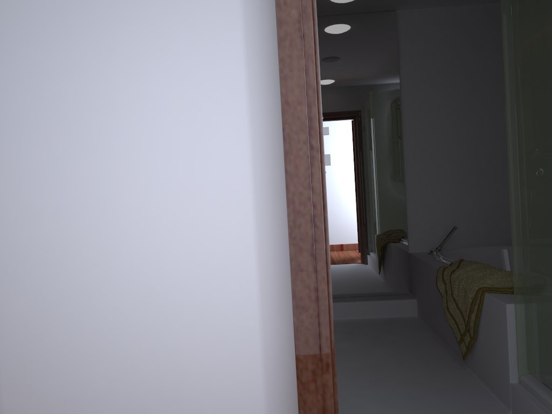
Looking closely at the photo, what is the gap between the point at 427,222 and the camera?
3.71 meters

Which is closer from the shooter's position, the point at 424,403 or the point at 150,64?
the point at 150,64

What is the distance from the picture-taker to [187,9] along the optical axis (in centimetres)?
112

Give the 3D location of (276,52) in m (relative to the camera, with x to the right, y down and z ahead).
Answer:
(0.00, -0.36, 1.11)

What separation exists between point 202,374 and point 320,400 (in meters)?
0.28

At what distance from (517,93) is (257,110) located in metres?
1.28

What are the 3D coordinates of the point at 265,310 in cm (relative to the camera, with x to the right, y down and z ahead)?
(-2, 24, 112)

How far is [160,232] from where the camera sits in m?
1.13

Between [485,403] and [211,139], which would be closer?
[211,139]

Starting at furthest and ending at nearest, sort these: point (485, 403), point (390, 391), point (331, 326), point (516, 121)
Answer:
point (390, 391)
point (485, 403)
point (516, 121)
point (331, 326)

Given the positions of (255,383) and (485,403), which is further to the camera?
(485,403)

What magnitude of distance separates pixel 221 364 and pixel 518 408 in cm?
140

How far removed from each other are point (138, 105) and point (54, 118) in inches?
8.2

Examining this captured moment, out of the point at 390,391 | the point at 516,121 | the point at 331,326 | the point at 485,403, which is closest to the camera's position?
the point at 331,326

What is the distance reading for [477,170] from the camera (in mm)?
3681

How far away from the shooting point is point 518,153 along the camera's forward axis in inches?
74.9

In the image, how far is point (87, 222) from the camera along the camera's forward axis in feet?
3.75

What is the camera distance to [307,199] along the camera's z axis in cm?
106

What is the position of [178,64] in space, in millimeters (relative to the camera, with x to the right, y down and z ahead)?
(-228, -333, 1121)

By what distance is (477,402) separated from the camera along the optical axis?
6.82 ft

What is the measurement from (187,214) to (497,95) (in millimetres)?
3287

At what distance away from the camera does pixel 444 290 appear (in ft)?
8.74

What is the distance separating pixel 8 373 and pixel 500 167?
3525 mm
